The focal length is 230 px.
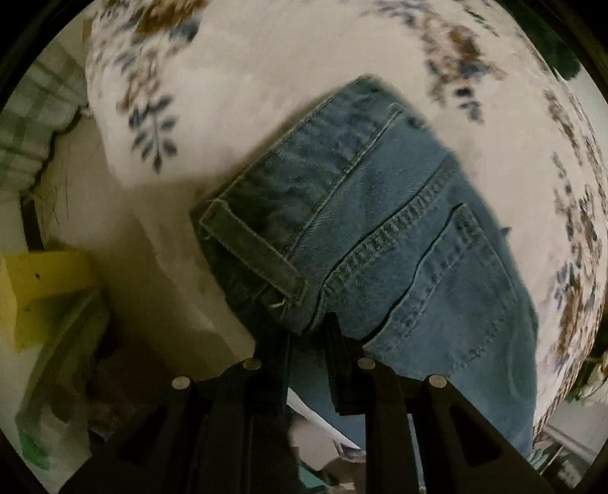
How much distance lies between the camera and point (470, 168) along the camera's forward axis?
0.16 metres

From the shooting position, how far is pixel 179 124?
129 mm

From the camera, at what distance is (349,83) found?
134mm

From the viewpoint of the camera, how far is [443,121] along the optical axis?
147mm

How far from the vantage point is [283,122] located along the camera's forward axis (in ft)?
0.45

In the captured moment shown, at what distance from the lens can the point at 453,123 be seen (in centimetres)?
14.8

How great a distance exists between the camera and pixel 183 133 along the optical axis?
0.13 meters

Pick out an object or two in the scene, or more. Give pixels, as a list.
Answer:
- floral blanket (265, 68)
- blue jeans (399, 236)

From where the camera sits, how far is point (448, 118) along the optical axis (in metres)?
0.15
